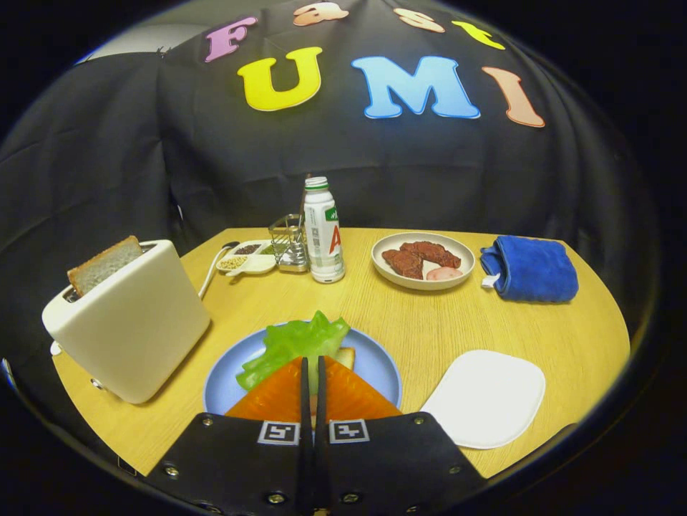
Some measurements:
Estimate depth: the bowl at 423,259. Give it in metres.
0.445 metres

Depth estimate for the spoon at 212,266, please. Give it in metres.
0.509 metres

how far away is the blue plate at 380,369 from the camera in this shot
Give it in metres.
0.224 metres

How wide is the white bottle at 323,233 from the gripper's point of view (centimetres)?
6.0 centimetres

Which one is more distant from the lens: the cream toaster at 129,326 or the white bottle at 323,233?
The white bottle

